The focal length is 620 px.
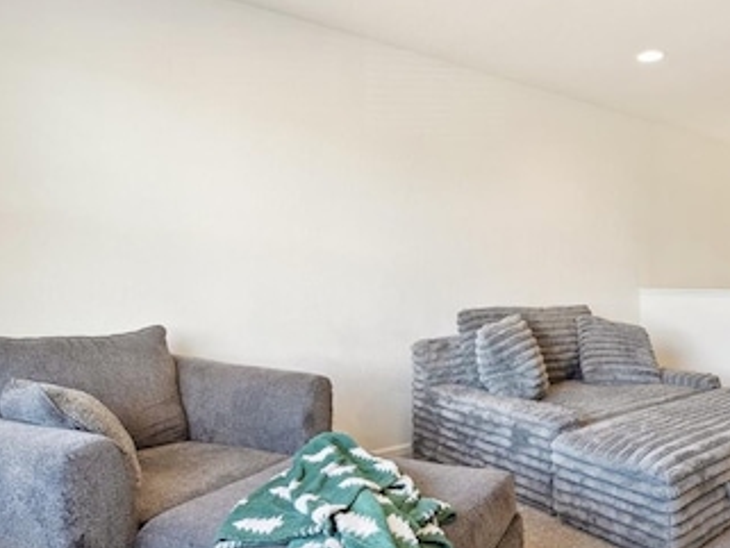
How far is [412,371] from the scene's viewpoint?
10.9 ft

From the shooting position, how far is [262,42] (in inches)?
116

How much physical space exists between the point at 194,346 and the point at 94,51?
1222mm

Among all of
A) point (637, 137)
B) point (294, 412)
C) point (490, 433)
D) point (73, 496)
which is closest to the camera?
point (73, 496)

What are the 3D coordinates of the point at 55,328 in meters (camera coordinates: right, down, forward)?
(-1.10, 0.20, 2.53)

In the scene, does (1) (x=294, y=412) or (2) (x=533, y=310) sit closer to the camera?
(1) (x=294, y=412)

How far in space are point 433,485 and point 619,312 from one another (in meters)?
3.13

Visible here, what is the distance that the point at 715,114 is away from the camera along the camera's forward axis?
4.18 m

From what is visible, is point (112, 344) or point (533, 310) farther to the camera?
point (533, 310)

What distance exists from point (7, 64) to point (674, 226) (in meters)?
4.34

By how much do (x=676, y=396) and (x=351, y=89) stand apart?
2.24 metres

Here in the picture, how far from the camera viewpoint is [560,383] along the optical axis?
3.31m

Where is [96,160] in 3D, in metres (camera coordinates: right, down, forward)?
(-1.00, -0.44, 2.61)

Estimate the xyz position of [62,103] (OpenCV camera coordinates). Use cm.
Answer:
(-110, -64, 256)

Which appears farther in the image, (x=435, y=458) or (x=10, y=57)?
(x=435, y=458)

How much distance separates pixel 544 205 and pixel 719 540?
2.30 m

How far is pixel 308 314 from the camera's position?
3.07 m

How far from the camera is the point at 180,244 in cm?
277

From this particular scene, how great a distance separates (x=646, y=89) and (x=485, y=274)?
1591mm

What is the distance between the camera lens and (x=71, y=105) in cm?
257

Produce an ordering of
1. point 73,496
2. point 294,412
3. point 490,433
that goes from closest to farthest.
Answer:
point 73,496 < point 294,412 < point 490,433

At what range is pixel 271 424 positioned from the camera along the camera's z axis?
2.17m

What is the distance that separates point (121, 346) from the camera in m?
2.32
